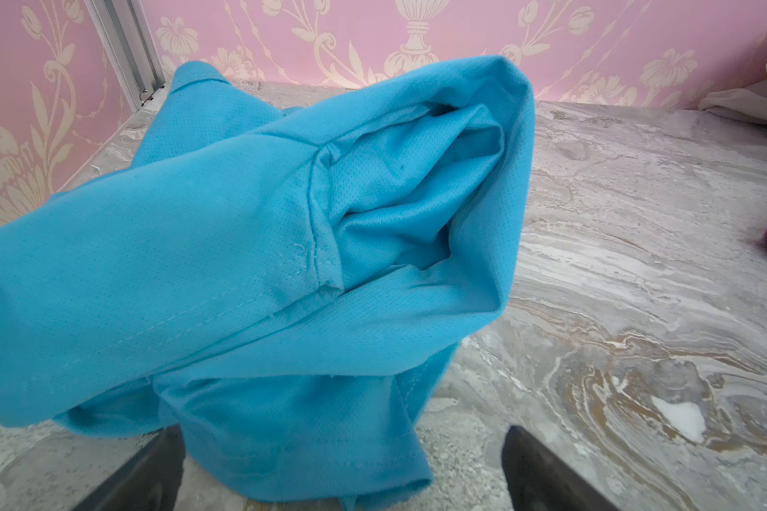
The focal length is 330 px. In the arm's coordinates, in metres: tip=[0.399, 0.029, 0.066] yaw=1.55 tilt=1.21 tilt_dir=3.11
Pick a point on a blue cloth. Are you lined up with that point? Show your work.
Blue cloth: at (250, 292)
Spot straight below the gripper: (336, 480)
Error right in the image ≈ -0.033 m
Error up in the image ≈ 0.047 m
Image right, in the arm's axes = (cos(yaw), sin(yaw)) = (cos(1.55), sin(1.55)) = (0.021, 1.000)
Image up, in the arm's axes = (-sin(yaw), cos(yaw)) = (-1.000, 0.021)
Move = error right × image right + error up × image up = -0.033 × (0.021, 1.000) + 0.047 × (-1.000, 0.021) = (-0.048, -0.032) m
New position = tip + move = (0.399, 0.029) + (-0.048, -0.032) = (0.351, -0.003) m
Length of the move = √((-0.048)² + (-0.032)²) = 0.058 m
Lined up (within 0.02 m)? 0.058 ≥ 0.02, so no
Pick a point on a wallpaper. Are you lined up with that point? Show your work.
Wallpaper: at (2, 102)
Spot straight below the gripper: (336, 480)
Error right in the image ≈ -0.270 m
Error up in the image ≈ 0.239 m
Image right, in the arm's axes = (cos(yaw), sin(yaw)) = (cos(1.55), sin(1.55)) = (0.021, 1.000)
Image up, in the arm's axes = (-sin(yaw), cos(yaw)) = (-1.000, 0.021)
Move = error right × image right + error up × image up = -0.270 × (0.021, 1.000) + 0.239 × (-1.000, 0.021) = (-0.245, -0.265) m
New position = tip + move = (0.399, 0.029) + (-0.245, -0.265) = (0.154, -0.236) m
Length of the move = √((-0.245)² + (-0.265)²) = 0.361 m
Lined up (within 0.02 m)? 0.361 ≥ 0.02, so no
